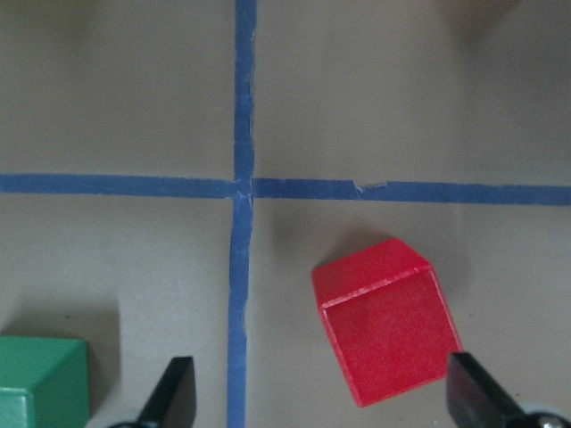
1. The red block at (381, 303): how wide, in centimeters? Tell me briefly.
Best guess: 4.9 cm.
